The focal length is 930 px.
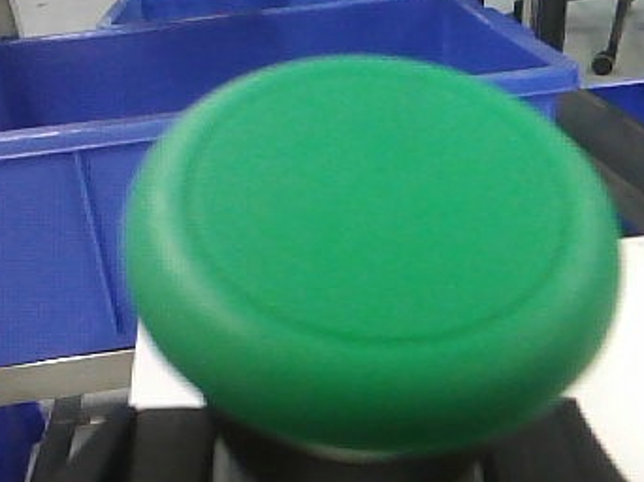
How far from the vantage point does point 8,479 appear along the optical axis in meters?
1.052

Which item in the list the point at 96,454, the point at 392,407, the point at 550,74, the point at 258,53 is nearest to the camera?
the point at 392,407

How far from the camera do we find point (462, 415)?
0.241ft

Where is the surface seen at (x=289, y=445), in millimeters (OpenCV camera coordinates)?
(-3, 18, 81)

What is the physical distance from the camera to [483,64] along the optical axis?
0.785 m

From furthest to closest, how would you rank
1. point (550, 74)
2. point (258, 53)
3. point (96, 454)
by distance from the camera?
1. point (258, 53)
2. point (550, 74)
3. point (96, 454)

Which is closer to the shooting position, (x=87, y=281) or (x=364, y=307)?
(x=364, y=307)

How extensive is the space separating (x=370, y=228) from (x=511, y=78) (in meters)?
0.552

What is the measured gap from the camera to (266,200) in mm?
82

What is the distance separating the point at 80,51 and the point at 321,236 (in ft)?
2.820

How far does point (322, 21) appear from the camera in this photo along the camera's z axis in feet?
2.987

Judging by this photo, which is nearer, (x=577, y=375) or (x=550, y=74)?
(x=577, y=375)

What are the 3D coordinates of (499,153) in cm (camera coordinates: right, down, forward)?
(1.7, -0.8, 8.7)

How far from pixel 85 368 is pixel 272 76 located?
608mm

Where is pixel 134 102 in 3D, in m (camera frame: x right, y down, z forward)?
(-0.181, -0.134, 0.908)

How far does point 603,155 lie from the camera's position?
3.032 feet

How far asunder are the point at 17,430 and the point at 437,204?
112.1 cm

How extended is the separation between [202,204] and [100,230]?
55.3 cm

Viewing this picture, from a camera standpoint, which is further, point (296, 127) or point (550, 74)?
point (550, 74)

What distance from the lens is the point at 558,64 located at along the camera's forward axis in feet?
2.052

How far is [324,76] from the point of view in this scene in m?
0.094

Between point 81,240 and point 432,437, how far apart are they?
0.570m

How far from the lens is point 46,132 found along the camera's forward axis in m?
0.588
